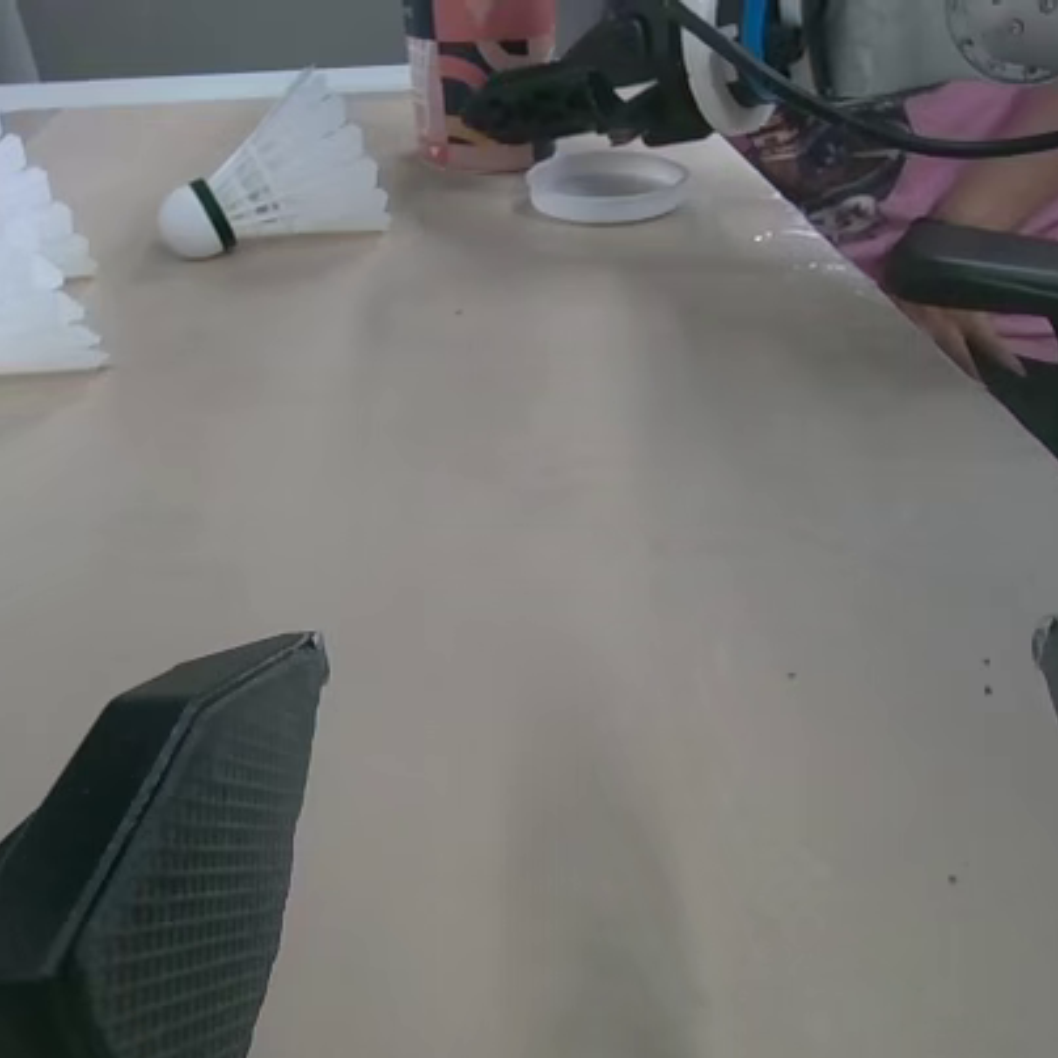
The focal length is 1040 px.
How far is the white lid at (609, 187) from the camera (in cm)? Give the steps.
True span ≈ 6.6 cm
Endpoints: (530, 187), (684, 187)
Span in the image = 684 − 530 = 154 px
Distance from the camera = focal length × true span / span in the image = 1040 × 6.6 / 154 = 44.6 cm
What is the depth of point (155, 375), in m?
0.31
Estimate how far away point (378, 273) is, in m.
0.38
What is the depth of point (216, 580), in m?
0.23
